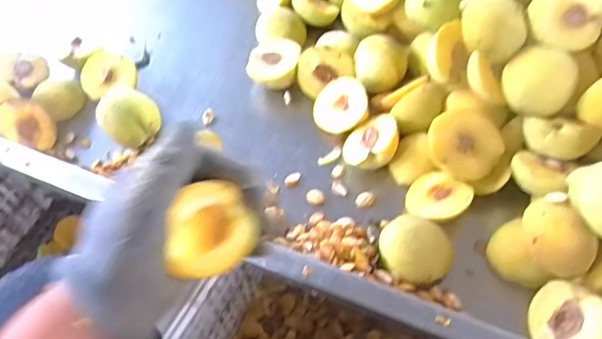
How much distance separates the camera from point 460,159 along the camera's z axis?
0.44 m

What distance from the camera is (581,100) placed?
41.2 cm

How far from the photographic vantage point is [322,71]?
1.745 feet

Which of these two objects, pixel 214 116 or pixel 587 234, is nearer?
pixel 587 234

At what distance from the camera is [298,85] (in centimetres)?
54.8

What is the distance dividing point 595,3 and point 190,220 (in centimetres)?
37.3

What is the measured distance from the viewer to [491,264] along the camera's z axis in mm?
425

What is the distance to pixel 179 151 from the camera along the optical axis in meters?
0.29

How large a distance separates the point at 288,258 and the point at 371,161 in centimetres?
14.2

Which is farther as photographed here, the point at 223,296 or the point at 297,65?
the point at 223,296

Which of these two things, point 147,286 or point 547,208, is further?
point 547,208

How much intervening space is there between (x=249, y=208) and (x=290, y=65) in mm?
263

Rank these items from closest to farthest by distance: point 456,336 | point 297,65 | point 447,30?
1. point 456,336
2. point 447,30
3. point 297,65

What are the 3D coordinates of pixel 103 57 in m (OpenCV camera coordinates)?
(-0.220, -0.124, 0.547)

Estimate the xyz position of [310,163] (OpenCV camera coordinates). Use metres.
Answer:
(0.010, -0.006, 0.506)

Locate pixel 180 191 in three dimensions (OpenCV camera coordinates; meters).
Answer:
(-0.071, 0.013, 0.288)

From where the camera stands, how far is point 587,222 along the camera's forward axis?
0.36 meters

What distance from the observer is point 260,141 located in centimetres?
52.3

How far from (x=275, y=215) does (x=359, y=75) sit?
0.18m

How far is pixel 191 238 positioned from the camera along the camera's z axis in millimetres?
296

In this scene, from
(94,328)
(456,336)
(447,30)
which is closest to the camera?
(94,328)

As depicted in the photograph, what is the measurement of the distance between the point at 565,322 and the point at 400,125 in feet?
0.72

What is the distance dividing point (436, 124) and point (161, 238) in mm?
274
